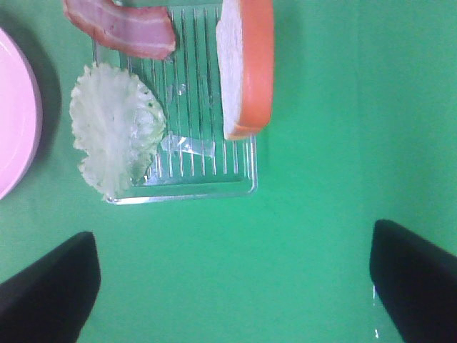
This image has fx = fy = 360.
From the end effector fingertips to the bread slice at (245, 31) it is 12.7 centimeters.
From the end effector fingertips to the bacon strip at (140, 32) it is 28.2 centimeters.
